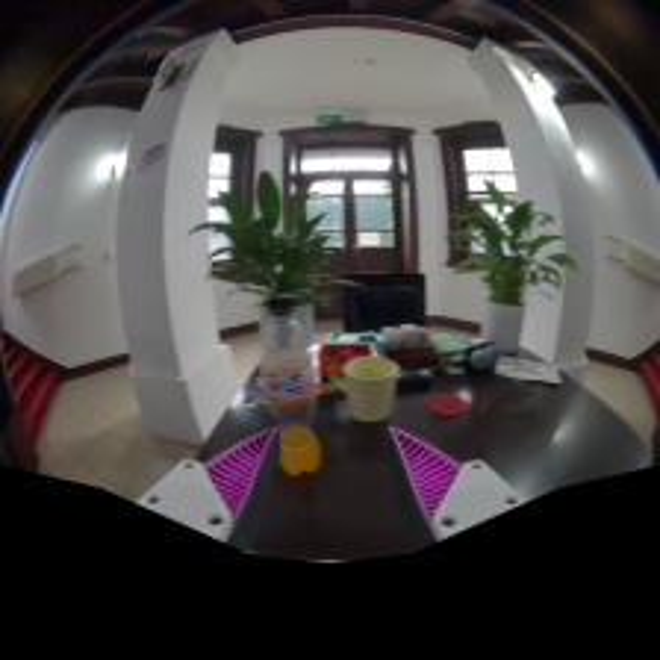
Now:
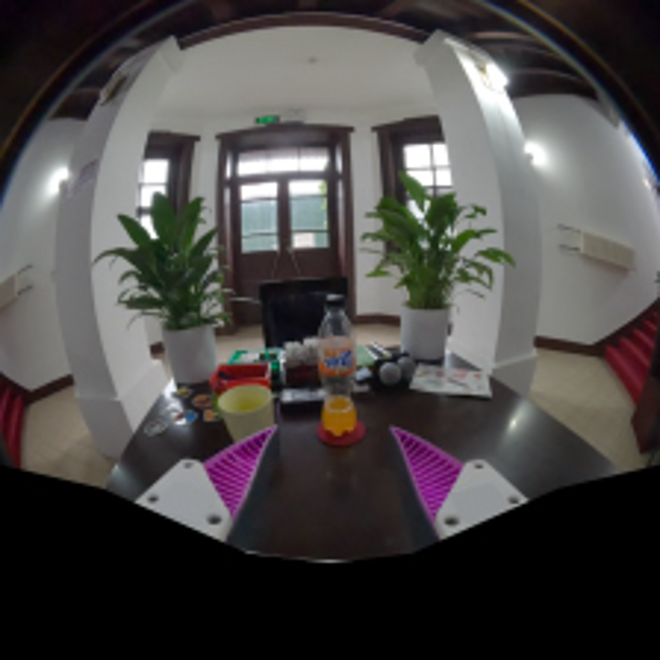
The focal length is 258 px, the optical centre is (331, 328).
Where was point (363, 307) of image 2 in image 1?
[430, 308]
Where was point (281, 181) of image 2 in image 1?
[345, 179]
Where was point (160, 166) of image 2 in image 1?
[223, 159]
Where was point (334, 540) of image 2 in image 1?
hidden
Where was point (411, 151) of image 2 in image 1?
[470, 155]
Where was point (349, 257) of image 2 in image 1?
[414, 258]
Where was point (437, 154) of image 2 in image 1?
[496, 160]
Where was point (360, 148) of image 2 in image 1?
[423, 151]
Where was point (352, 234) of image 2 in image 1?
[417, 235]
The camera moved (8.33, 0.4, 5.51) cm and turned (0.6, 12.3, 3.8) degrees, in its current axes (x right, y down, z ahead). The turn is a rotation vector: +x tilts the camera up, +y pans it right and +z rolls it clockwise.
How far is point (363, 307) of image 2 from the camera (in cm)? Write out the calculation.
Same point in image 1: (430, 308)
Lens distortion: small
Without the rotation = (430, 308) rotated by (-0.6, -12.3, -3.8) degrees = (369, 307)
Parallax in x = 369 - 363 = 6 px, too small to triangulate
Depth by eye: about 342.4 cm
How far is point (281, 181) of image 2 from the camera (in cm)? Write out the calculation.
Same point in image 1: (345, 179)
Lens distortion: too large to triangulate
Depth by eye: about 308.9 cm
